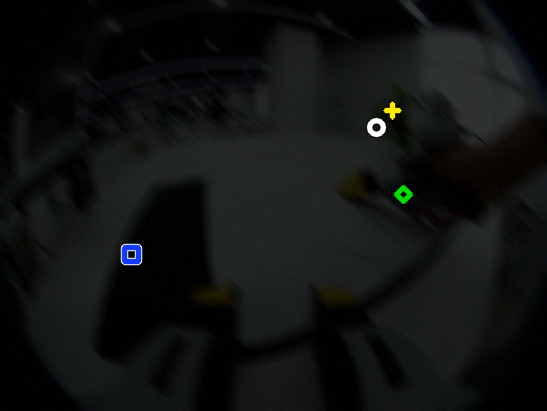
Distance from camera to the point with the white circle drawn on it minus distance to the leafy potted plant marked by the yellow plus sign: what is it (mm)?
119
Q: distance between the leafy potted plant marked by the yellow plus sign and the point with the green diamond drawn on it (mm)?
813
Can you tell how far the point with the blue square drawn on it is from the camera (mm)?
140
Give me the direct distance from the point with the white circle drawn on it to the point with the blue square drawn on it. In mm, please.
1058
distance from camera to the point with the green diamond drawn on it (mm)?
166
